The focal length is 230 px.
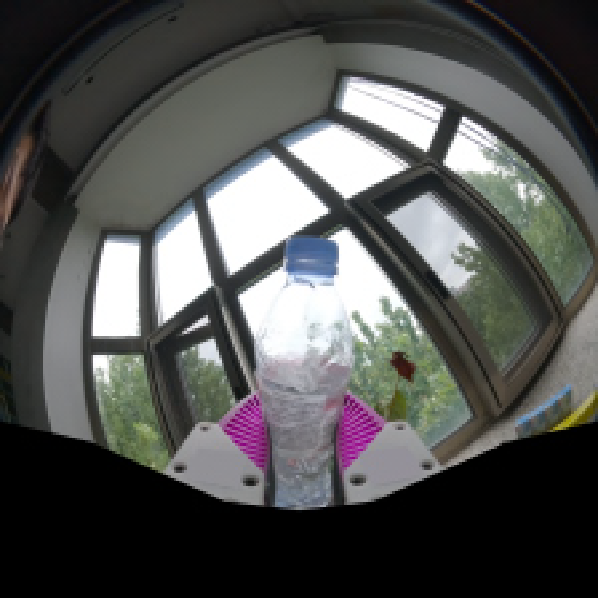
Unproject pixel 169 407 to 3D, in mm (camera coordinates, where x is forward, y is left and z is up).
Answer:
(944, 653, -548)

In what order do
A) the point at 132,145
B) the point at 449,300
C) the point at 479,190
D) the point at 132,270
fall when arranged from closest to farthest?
1. the point at 449,300
2. the point at 479,190
3. the point at 132,145
4. the point at 132,270

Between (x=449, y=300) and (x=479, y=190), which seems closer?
(x=449, y=300)

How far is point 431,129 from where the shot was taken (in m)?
0.897

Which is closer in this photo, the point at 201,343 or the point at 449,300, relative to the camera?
the point at 449,300

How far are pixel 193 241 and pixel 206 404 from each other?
3.497ft

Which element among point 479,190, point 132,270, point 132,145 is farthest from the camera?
point 132,270

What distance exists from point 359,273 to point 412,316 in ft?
0.940

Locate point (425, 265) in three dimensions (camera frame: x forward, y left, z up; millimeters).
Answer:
(755, -459, 118)

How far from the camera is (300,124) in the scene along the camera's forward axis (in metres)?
1.530

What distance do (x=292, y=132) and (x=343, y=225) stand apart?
1.166m

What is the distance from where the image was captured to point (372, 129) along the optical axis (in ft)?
4.110

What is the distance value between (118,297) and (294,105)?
6.335 feet

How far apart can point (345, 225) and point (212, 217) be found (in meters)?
0.959

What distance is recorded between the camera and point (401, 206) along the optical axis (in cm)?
97.5

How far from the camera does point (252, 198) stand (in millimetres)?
1401

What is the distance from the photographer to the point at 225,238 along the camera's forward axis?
1350mm

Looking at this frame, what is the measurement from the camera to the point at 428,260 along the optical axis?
84.5cm

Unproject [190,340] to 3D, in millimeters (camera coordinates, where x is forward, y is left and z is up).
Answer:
(1105, 562, -219)

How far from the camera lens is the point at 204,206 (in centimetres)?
155.0

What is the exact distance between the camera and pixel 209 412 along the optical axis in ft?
3.051

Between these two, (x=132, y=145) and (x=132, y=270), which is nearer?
(x=132, y=145)

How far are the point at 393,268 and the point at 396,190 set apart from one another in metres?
0.387
